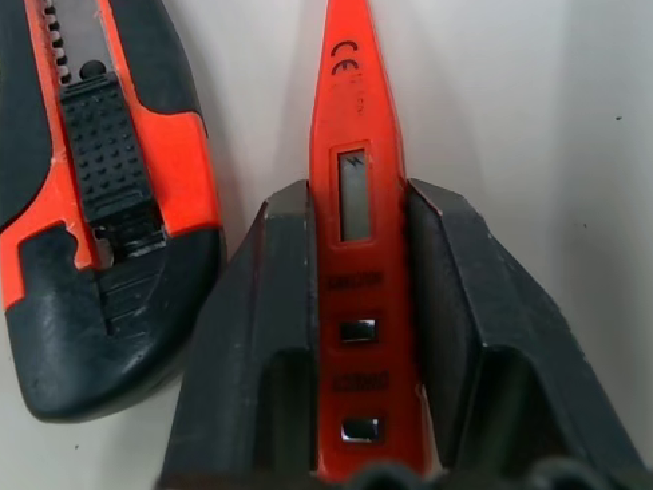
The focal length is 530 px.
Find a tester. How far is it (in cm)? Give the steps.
Location: (349, 182)
Edges: (311, 193), (406, 190)
Apparent span = √((406 - 311)² + (193 - 190)²) = 95 px
Real span ≈ 1.6 cm
Distance = focal length · real span / apparent span = 530 · 1.6 / 95 = 8.9 cm
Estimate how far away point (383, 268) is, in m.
0.09
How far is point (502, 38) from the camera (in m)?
0.11
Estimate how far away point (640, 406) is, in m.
0.09
